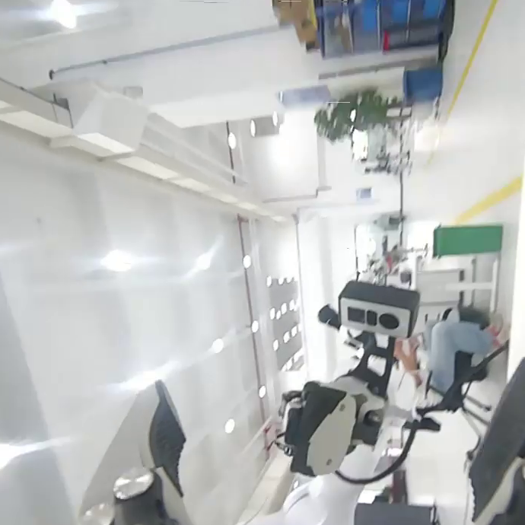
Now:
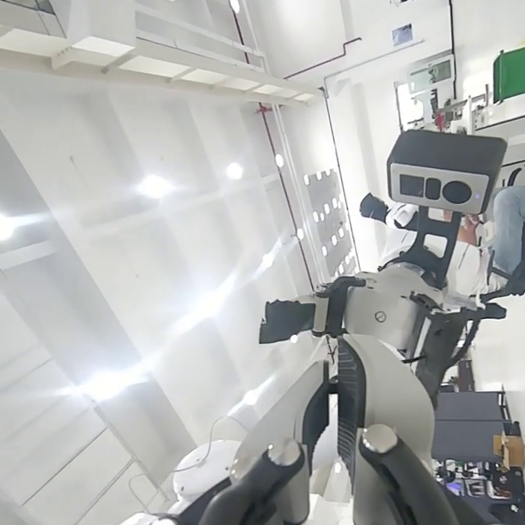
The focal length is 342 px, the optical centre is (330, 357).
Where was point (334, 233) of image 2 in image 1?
[287, 331]
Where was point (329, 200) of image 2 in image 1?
[286, 301]
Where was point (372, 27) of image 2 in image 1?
[340, 183]
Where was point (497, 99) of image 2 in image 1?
[436, 255]
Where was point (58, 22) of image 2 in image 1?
[69, 116]
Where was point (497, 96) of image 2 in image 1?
[435, 253]
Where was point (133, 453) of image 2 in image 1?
out of view
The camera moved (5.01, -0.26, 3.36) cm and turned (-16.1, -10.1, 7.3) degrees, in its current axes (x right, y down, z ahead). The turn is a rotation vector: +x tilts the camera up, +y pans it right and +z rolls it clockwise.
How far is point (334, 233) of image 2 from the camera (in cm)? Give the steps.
Same point in image 1: (287, 331)
Lens distortion: small
With the camera's turn undone = (287, 331) rotated by (16.1, 10.1, -7.3) degrees = (337, 232)
Disparity in x = 337 - 334 = 3 px, too small to triangulate
Depth by eye: about 667.9 cm
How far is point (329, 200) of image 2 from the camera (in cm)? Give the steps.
Same point in image 1: (286, 301)
Lens distortion: small
With the camera's turn undone = (286, 301) rotated by (16.1, 10.1, -7.3) degrees = (332, 199)
Disparity in x = 332 - 329 = 3 px, too small to triangulate
Depth by eye: about 648.1 cm
